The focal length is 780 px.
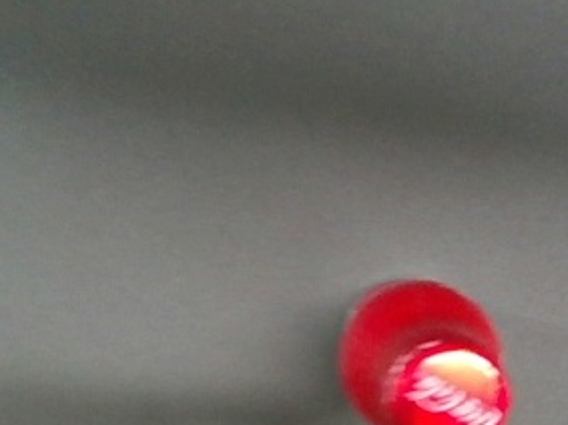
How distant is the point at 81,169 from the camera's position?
1.161 ft

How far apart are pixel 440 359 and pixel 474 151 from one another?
0.603 feet

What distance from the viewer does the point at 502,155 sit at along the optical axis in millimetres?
344

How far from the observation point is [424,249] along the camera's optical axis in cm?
34.2

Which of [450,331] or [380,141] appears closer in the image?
[450,331]

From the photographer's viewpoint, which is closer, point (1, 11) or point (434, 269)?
point (434, 269)

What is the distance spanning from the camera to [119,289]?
0.348 metres

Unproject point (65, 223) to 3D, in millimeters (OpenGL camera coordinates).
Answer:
(-93, -6, -352)

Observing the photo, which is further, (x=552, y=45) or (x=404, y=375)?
(x=552, y=45)

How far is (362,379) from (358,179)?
0.449ft

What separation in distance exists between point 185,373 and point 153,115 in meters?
0.114

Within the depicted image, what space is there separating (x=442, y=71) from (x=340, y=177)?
0.066 m

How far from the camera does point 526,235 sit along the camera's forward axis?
0.340 meters

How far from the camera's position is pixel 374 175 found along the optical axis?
0.346 meters

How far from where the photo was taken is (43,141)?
1.168 ft

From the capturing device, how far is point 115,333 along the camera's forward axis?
1.135ft

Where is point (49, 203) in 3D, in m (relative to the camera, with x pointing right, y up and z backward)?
(-0.100, 0.003, -0.353)

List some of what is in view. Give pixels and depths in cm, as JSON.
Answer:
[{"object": "bottle", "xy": [426, 365], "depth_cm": 18.0}]
